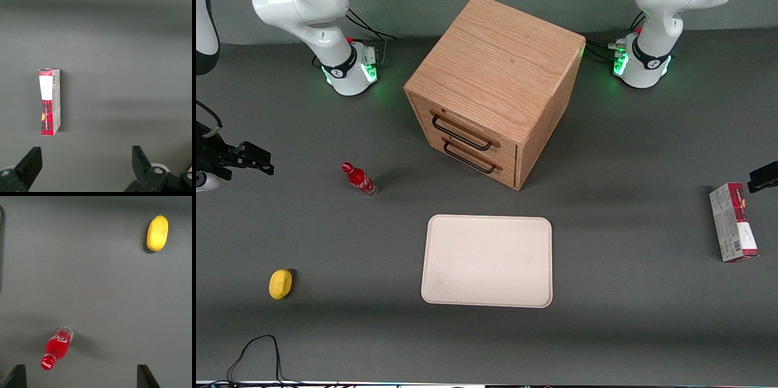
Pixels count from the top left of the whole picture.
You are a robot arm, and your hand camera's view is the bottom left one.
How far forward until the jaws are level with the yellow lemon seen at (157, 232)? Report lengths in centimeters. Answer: 34.4 cm more.
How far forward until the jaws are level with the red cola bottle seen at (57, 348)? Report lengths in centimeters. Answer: 27.1 cm more.
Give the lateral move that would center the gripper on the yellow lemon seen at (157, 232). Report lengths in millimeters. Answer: Probably 174 mm to the right.
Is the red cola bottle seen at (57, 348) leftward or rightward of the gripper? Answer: Confirmed: left.
